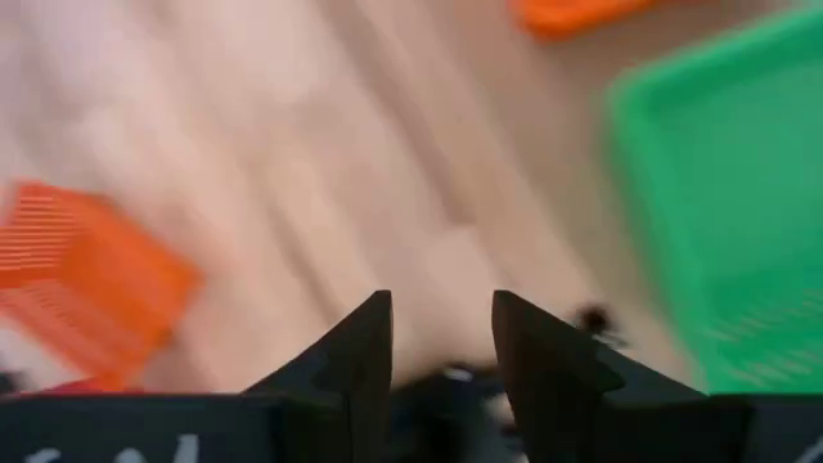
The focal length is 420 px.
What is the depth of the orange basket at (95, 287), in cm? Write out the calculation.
Physical size ≈ 12.2 cm
Opposite edges: (35, 338), (125, 219)
Apparent size = sqrt((125 - 35)^2 + (338 - 219)^2) = 149 px
Depth = focal length * physical size / apparent size = 420 * 12.2 / 149 = 34.4 cm
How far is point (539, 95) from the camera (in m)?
0.323
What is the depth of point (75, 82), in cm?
36.2
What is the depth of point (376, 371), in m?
0.076
